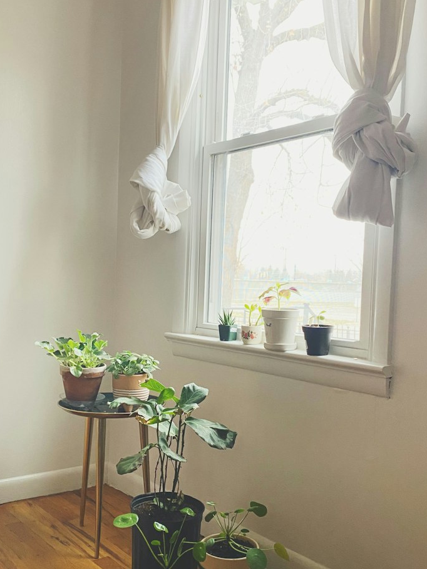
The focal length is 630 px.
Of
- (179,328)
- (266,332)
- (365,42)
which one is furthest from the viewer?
(179,328)

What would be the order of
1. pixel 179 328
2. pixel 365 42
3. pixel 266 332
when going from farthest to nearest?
pixel 179 328 > pixel 266 332 > pixel 365 42

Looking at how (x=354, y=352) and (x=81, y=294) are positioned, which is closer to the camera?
(x=354, y=352)

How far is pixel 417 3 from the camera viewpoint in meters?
1.91

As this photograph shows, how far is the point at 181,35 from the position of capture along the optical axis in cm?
268

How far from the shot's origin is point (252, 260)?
254 cm

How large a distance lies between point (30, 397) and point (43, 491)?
18.0 inches

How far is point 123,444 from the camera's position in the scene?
3.09 m

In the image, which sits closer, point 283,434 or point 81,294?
point 283,434

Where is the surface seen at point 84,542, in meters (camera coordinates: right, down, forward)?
(-0.51, 1.03, 2.46)

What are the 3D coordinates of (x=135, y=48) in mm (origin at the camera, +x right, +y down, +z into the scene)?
(-382, -1152, 3094)

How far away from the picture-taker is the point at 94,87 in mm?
3103

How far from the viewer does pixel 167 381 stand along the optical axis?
9.24 ft

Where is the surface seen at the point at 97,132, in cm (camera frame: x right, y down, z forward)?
(-58, -75, 312)

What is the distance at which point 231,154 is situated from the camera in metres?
2.67

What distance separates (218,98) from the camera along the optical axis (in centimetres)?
273

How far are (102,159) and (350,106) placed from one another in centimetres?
159

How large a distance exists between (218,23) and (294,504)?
1.99 meters

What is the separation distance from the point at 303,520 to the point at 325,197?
113cm

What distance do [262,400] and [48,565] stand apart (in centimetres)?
98

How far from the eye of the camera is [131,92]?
3.11 meters

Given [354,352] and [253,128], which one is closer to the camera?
[354,352]

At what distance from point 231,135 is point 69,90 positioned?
34.8 inches
